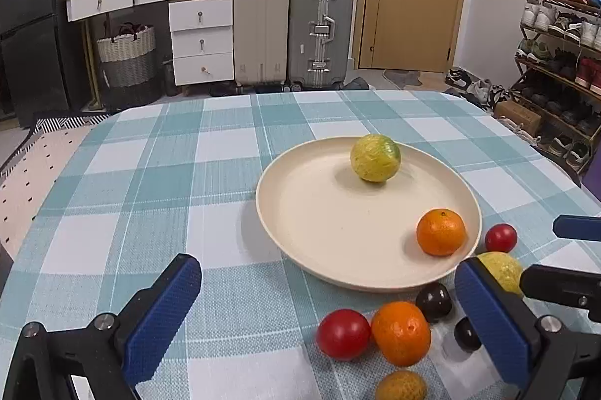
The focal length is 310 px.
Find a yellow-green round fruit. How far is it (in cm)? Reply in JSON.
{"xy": [375, 158], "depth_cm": 28.2}
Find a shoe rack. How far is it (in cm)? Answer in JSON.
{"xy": [573, 57], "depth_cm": 116.6}
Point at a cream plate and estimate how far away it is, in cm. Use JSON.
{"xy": [330, 225], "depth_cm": 25.5}
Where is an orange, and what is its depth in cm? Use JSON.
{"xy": [440, 225], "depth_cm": 21.8}
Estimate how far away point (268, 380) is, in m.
0.145
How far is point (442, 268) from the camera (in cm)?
21.3
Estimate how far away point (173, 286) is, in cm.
8.5
